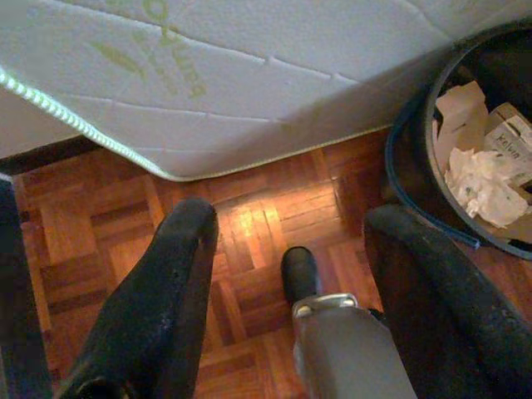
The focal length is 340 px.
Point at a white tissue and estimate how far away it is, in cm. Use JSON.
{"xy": [477, 178], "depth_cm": 52.8}
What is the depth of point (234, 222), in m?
0.69
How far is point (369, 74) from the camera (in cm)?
43.4
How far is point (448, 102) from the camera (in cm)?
48.3
